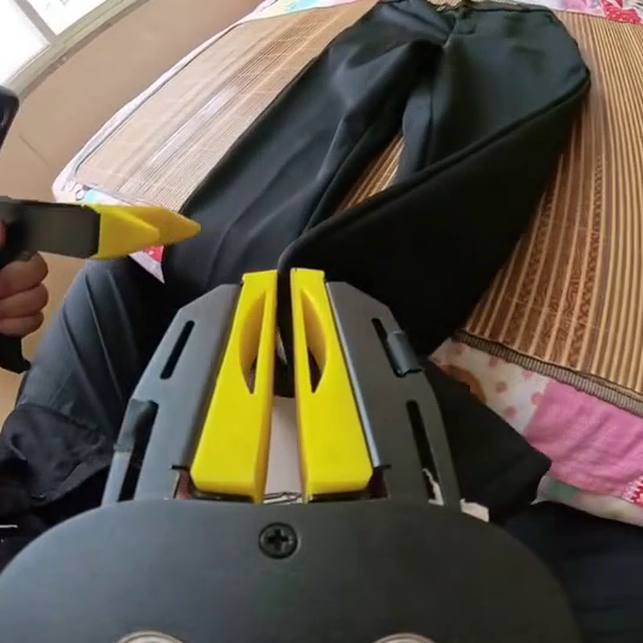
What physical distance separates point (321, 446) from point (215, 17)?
6.856 ft

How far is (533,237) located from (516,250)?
0.027m

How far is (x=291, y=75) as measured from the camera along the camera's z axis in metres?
0.591

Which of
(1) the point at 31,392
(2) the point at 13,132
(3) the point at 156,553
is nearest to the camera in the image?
(3) the point at 156,553

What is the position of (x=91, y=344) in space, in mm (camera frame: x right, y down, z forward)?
(-330, 41, 418)

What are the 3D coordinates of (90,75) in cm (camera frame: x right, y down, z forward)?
(-100.6, -108.0, 100.2)

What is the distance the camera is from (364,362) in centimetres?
8.5

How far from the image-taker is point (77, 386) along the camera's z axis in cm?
37.8

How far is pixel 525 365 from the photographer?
255 mm

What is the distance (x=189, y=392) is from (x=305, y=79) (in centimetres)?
63.8

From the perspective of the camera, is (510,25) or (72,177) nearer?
(510,25)

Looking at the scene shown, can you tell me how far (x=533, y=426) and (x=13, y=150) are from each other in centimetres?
177.8

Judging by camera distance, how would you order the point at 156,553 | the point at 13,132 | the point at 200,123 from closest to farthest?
the point at 156,553, the point at 200,123, the point at 13,132

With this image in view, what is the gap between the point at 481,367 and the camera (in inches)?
10.79

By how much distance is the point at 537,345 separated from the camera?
258 mm

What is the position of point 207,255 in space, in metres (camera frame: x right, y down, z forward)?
(-0.146, -0.084, 0.409)

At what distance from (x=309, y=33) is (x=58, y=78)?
3.794 feet

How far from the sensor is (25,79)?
825mm

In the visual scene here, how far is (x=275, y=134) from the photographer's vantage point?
18.44 inches

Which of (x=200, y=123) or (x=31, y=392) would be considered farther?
(x=200, y=123)

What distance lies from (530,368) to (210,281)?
0.352m

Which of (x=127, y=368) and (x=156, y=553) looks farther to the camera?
(x=127, y=368)

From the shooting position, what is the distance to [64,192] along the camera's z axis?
0.729m
